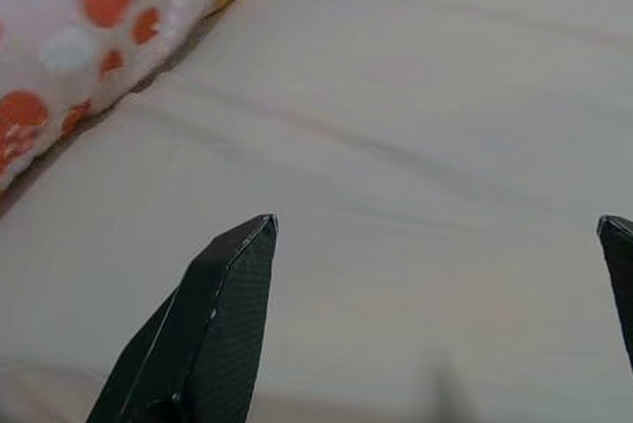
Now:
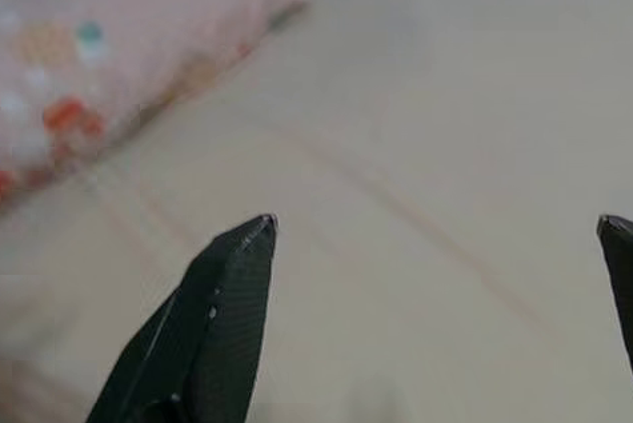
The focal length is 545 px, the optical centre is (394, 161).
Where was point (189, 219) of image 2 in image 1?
[346, 104]
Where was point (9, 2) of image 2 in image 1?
out of view
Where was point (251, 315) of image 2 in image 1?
on the gripper
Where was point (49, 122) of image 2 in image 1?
[90, 7]
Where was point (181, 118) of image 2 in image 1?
[256, 11]
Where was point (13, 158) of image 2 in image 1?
[50, 64]
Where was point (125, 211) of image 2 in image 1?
[240, 120]
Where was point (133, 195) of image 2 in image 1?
[240, 100]
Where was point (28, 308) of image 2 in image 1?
[149, 277]
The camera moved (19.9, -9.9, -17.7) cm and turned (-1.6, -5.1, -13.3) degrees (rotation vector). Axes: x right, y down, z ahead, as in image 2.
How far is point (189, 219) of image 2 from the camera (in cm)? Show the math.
Match in image 1: (346, 104)
Lens distortion: small
Corrected for the turn = (346, 104) rotated by (1.6, 5.1, 13.3) degrees = (410, 85)
Disparity in x = 410 - 189 = 221 px
Pixels from centre = 410 - 394 = 16 px
Depth = (focal length × move right - pixels from centre × move ahead) / disparity = (545 × 19.9 - 16 × (-17.7)) / 221 = (10845.5 - (-283.2)) / 221 = 11128.7 / 221 = 50.4 cm
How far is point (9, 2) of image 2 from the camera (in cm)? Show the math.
Match in image 1: out of view, so can't triangulate
Estimated depth ≈ 55.0 cm
